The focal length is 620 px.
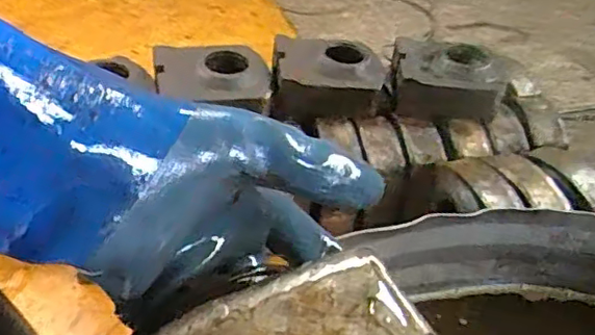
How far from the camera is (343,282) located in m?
0.261

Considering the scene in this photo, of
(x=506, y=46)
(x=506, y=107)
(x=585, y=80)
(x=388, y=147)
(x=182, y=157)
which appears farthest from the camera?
(x=506, y=46)

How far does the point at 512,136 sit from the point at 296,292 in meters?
0.873

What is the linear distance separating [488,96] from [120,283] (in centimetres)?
86.7

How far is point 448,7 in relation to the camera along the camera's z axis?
2.038 metres

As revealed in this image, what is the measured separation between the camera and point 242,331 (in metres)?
0.240

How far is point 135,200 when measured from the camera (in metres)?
0.248

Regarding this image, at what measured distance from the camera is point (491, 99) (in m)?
1.020

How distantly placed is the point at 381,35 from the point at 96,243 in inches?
67.77

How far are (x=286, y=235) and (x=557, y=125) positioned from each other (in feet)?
2.854

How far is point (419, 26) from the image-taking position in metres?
1.850

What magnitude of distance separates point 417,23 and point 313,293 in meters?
1.715

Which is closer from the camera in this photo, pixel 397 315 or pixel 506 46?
pixel 397 315

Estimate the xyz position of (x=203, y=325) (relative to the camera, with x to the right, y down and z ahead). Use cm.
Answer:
(-3.7, 6.2, 24.1)

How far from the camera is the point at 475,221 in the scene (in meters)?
0.485

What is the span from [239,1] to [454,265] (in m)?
1.636

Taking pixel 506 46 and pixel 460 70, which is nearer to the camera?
pixel 460 70

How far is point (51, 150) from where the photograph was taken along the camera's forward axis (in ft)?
0.770

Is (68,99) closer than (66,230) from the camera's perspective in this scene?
Yes

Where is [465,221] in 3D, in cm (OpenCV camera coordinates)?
(13.2, 4.2, 48.4)

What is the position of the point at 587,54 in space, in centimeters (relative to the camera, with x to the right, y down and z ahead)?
(80.2, -31.3, 170.5)

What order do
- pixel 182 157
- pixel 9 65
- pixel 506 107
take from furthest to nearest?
pixel 506 107
pixel 182 157
pixel 9 65

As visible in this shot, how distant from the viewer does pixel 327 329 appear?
0.797 feet
